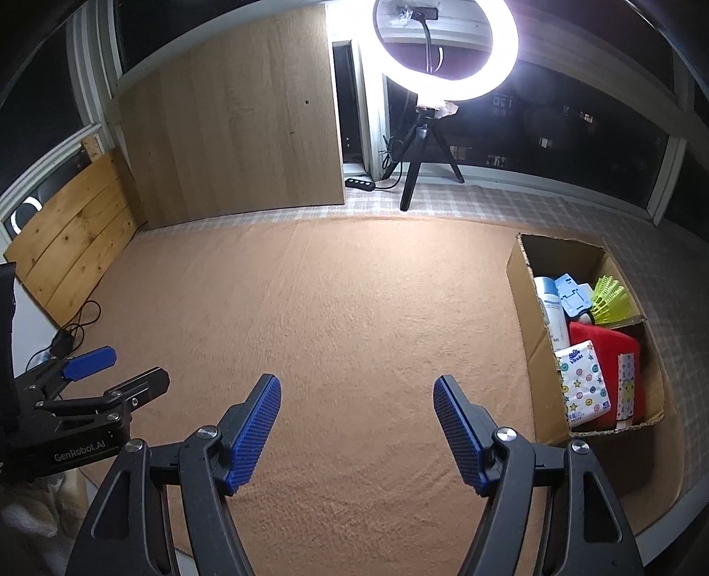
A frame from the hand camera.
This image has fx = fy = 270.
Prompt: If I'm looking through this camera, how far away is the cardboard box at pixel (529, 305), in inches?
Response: The cardboard box at pixel (529, 305) sits about 10.3 in away.

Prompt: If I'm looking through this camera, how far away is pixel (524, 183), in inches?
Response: Pixel (524, 183) sits about 20.2 in away.

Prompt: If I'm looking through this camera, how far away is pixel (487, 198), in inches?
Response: Pixel (487, 198) sits about 19.1 in away.

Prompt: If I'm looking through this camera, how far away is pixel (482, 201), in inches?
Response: Pixel (482, 201) sits about 18.8 in away.

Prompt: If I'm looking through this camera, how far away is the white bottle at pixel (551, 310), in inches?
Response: The white bottle at pixel (551, 310) sits about 10.1 in away.

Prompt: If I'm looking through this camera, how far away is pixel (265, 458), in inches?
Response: Pixel (265, 458) sits about 9.1 in away.

